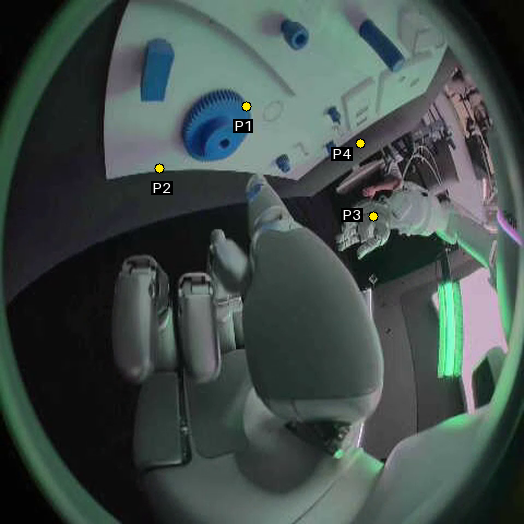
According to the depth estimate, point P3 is 27 cm from the camera.
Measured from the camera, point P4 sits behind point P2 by 19 cm.
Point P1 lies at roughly 10 cm from the camera.
